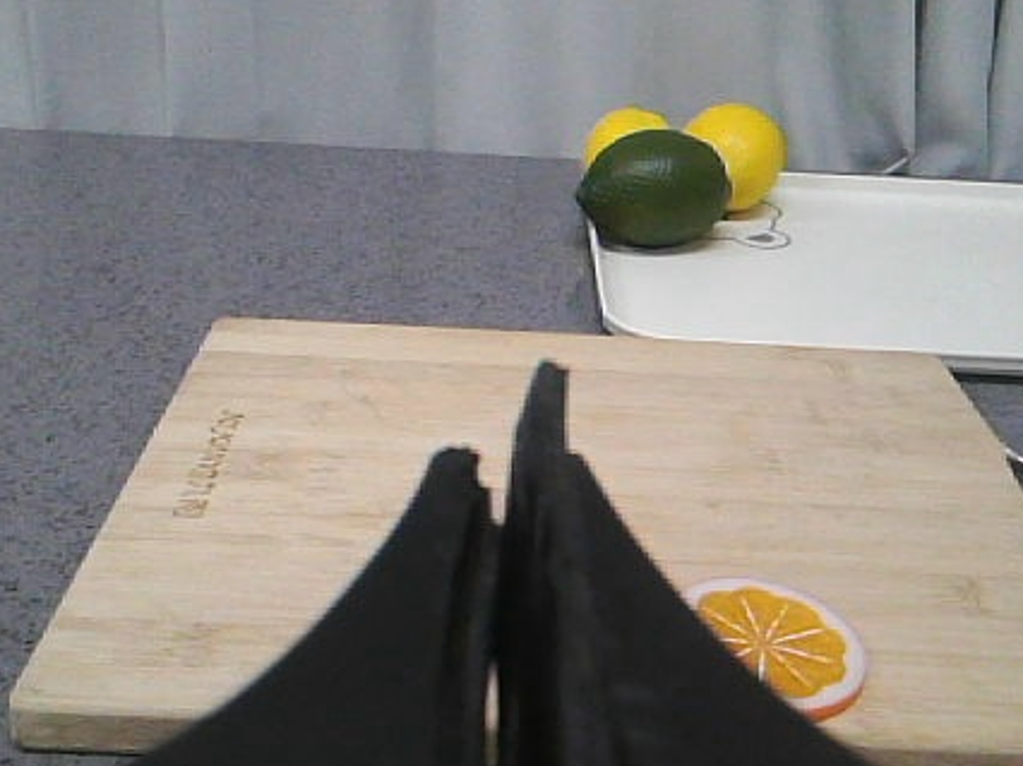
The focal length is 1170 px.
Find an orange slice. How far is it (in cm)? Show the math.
Location: (793, 644)
Endpoints: (712, 580), (858, 693)
Size in the image = sqrt((858 - 712)^2 + (693 - 580)^2) = 185 px
Physical size: about 5.6 cm
Depth = focal length * physical size / size in the image = 1170 * 5.6 / 185 = 35.4 cm
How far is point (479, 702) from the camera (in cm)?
9.0
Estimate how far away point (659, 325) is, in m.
0.597
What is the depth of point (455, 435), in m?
0.455
